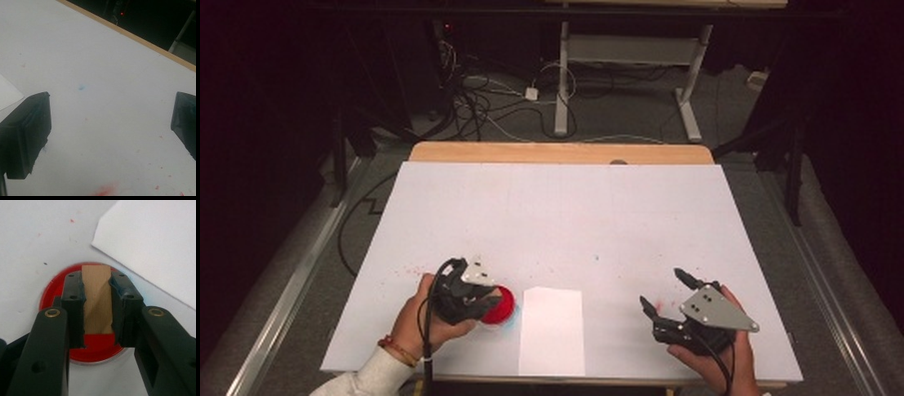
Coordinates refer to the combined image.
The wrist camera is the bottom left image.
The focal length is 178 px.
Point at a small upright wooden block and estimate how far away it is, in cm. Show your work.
Position in the image: (98, 310)
Endpoints: (96, 264), (98, 333)
Apparent size = sqrt((98 - 96)^2 + (333 - 264)^2) = 69 px
Actual size ≈ 3.9 cm
Depth = focal length * actual size / apparent size = 178 * 3.9 / 69 = 10.1 cm
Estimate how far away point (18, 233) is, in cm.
16.8
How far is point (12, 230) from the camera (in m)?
0.169
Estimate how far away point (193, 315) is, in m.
0.144
